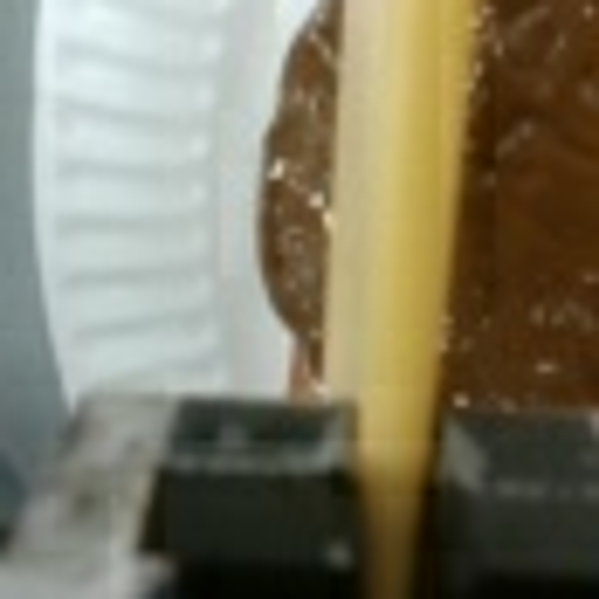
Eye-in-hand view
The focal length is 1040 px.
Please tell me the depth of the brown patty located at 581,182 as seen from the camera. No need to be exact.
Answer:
12 centimeters
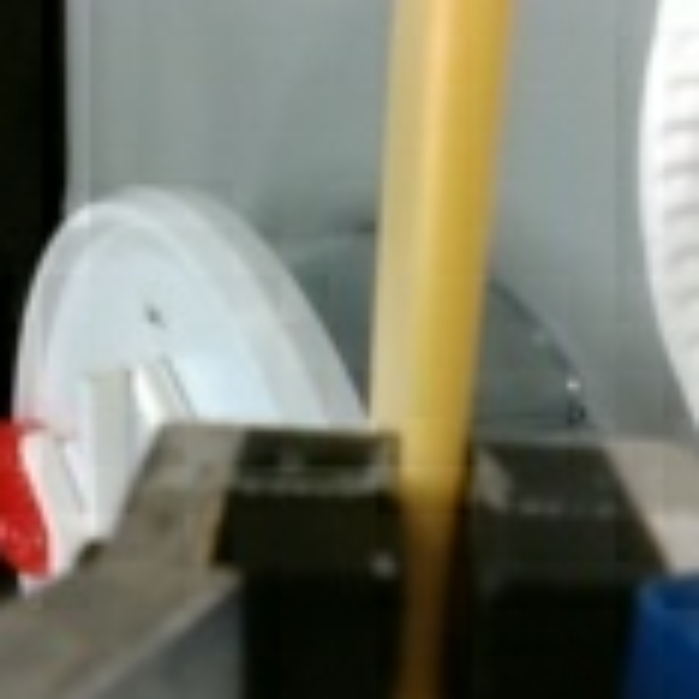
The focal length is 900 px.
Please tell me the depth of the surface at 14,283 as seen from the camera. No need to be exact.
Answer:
68 centimeters
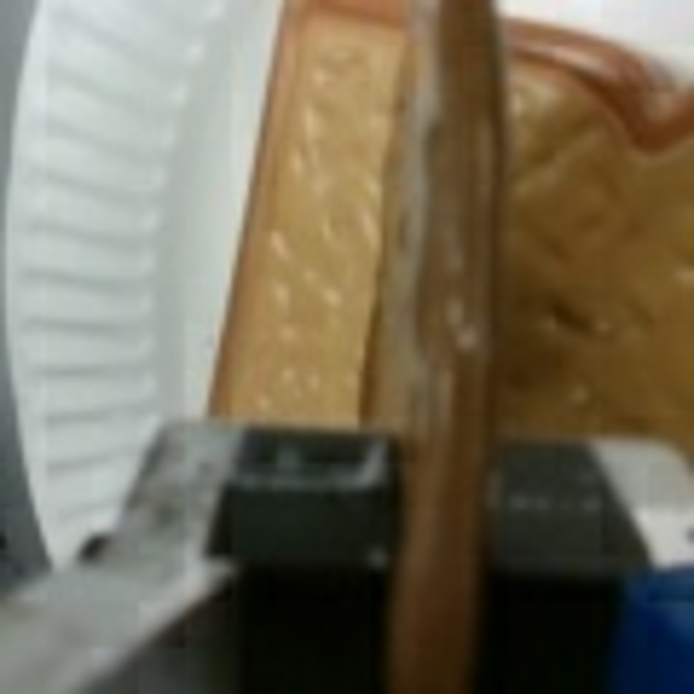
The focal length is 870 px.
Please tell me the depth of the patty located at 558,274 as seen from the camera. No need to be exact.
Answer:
10 centimeters
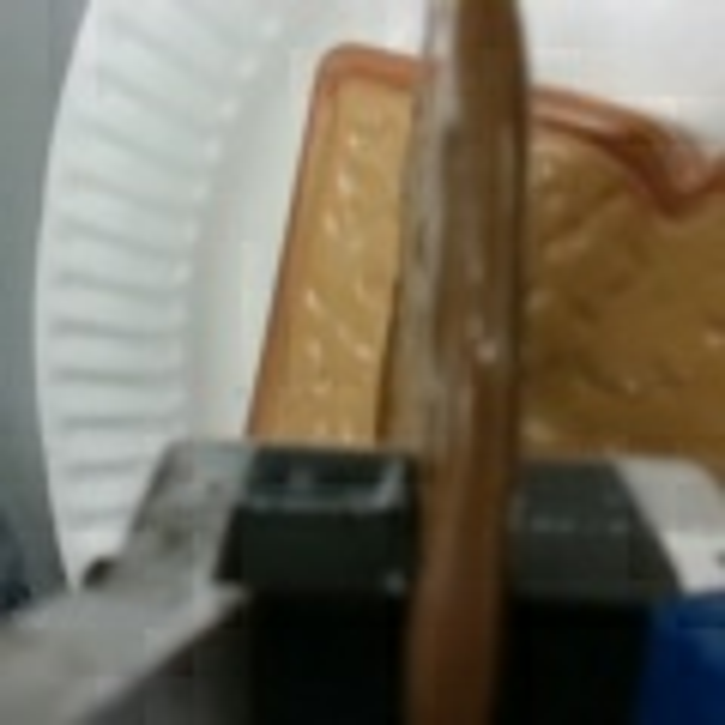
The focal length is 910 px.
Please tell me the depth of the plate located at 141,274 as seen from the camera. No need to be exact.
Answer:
16 centimeters
